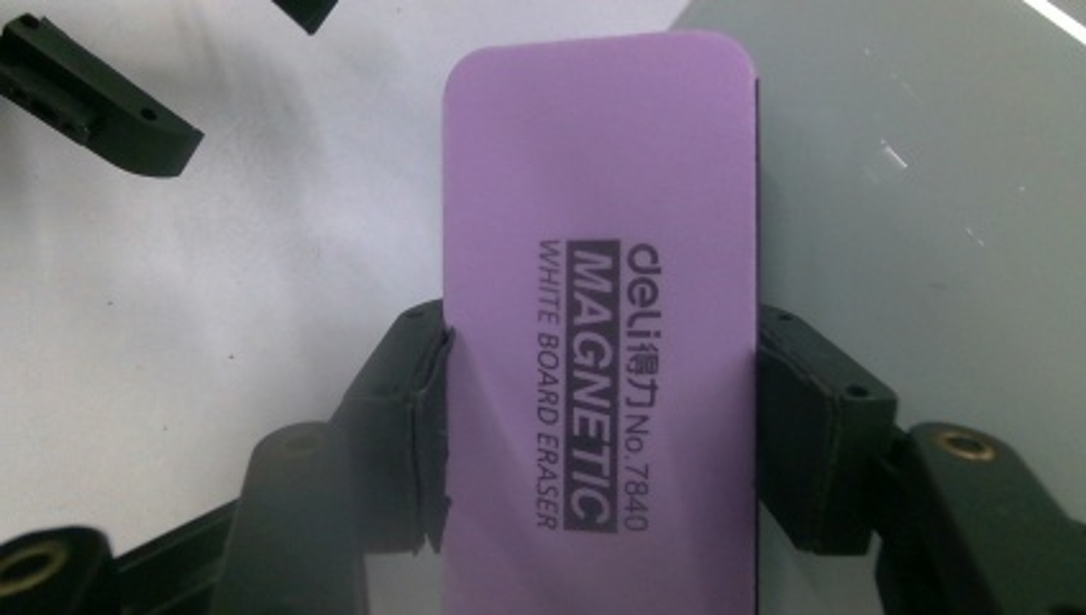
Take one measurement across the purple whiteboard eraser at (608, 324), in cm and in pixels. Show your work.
Real span ≈ 4.3 cm
Opposite edges: (449, 324), (754, 324)
Span in the image = 754 − 449 = 305 px
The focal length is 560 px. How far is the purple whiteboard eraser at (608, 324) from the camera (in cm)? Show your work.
Depth = focal length × real span / span in the image = 560 × 4.3 / 305 = 7.9 cm
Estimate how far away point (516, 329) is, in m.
0.079
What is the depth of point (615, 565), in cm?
7.9
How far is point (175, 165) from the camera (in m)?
0.145
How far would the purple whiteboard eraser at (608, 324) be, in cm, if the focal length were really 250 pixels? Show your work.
Depth = focal length × real span / span in the image = 250 × 4.3 / 305 = 3.5 cm
